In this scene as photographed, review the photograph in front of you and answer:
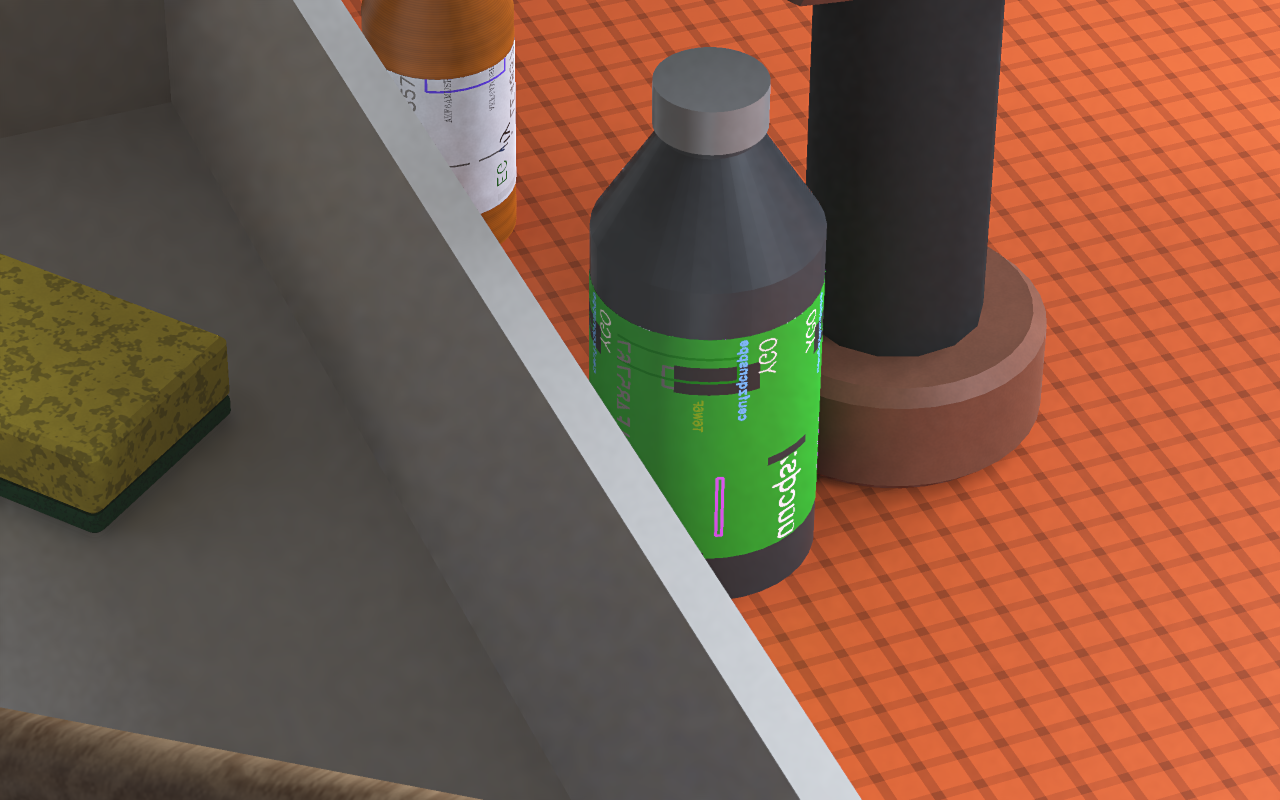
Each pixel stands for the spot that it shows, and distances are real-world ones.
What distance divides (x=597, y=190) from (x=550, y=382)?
28.0 centimetres

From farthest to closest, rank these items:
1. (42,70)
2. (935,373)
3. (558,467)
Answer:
1. (42,70)
2. (935,373)
3. (558,467)

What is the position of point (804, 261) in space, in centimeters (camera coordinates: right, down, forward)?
(4.2, -3.5, 108.9)

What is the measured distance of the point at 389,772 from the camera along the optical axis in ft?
3.553

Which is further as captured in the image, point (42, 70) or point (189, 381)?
point (42, 70)

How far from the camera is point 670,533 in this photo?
3.201ft

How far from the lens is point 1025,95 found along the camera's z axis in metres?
1.336

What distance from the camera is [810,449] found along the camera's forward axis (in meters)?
1.133

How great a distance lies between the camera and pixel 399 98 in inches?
43.96

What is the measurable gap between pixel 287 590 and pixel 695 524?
0.112 meters

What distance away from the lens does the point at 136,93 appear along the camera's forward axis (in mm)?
1317

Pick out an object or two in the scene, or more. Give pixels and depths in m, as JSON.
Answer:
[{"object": "bottle", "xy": [715, 317], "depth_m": 1.083}]

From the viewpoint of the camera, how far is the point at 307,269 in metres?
1.208

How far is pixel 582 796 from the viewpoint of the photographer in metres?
1.065

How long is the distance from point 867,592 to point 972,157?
12.0 centimetres

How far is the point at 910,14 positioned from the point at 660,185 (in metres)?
0.082

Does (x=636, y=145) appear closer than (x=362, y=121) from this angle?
No

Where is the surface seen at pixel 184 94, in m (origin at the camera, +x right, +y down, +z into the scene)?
(-0.140, -0.094, 1.305)
